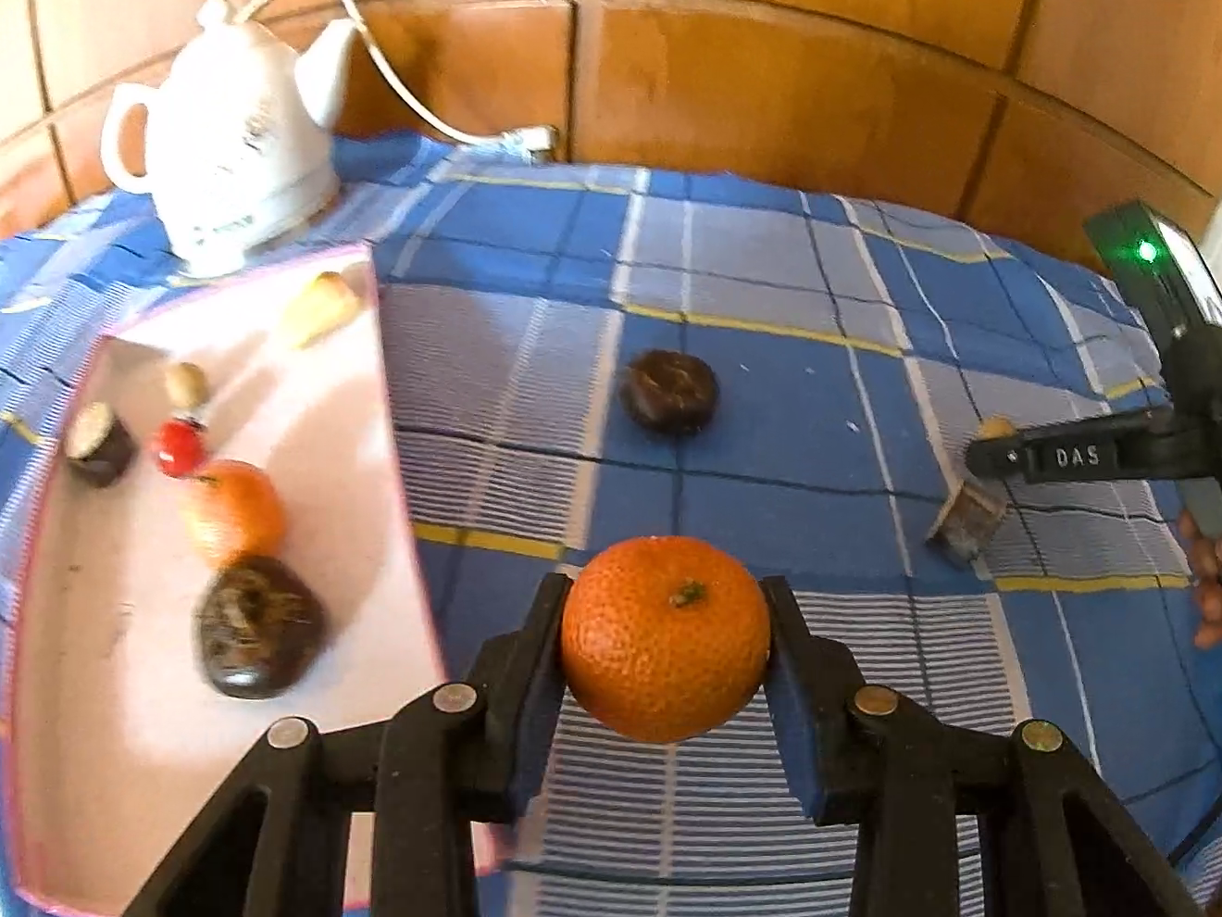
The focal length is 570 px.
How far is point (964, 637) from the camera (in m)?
0.195
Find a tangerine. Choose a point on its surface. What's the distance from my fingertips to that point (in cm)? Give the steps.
Where the fingertips would meet: at (661, 588), depth ≈ 13.1 cm
Tangerine: at (664, 641), depth ≈ 8.6 cm
Forward = object depth - fingertip depth = 8.6 - 13.1 = -4.5 cm
Right of the fingertips ≈ 0.1 cm
Down from the fingertips ≈ -0.3 cm
Distance = √(forward² + right² + down²) = √((-4.5)² + 0.1² + (-0.3)²) = 4.5 cm
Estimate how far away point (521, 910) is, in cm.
11.6
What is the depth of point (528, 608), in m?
0.185
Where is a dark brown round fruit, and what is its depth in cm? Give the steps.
Pixel: (668, 390)
Edges: (621, 381), (717, 403)
Apparent span = √((717 - 621)² + (403 - 381)²) = 98 px
Physical span ≈ 4.2 cm
Distance = focal length · physical span / apparent span = 570 · 4.2 / 98 = 24.4 cm
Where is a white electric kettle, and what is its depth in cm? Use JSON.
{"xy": [242, 118], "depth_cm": 25.0}
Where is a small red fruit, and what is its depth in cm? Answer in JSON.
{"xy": [180, 444], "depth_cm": 18.0}
